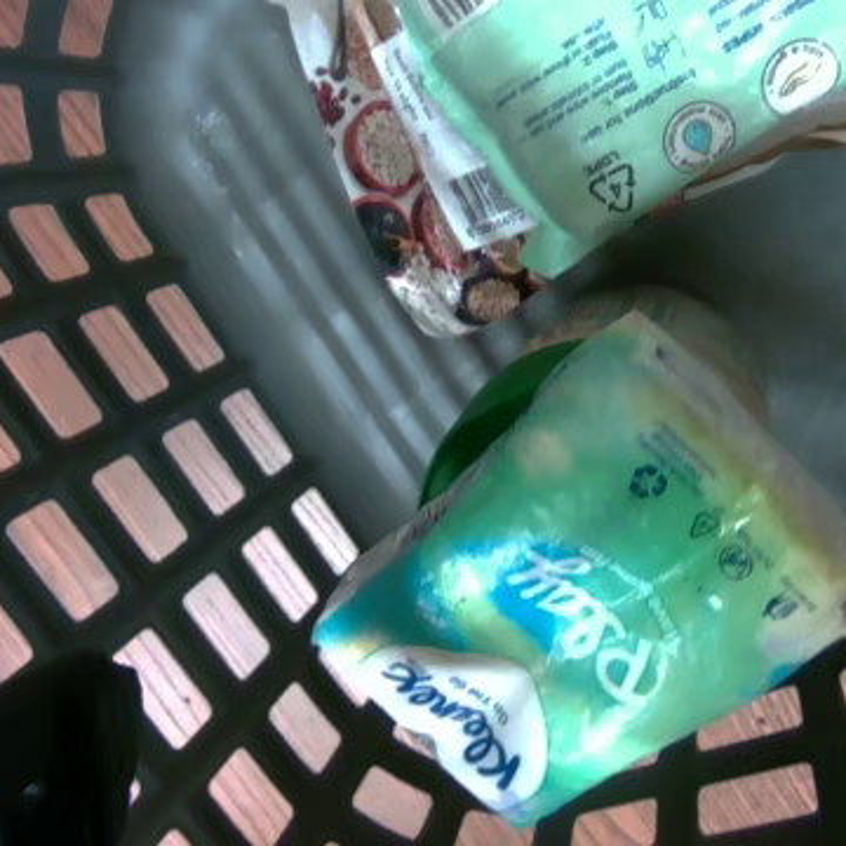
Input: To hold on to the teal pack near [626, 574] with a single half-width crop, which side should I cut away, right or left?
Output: left
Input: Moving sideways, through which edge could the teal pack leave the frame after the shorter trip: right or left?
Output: right
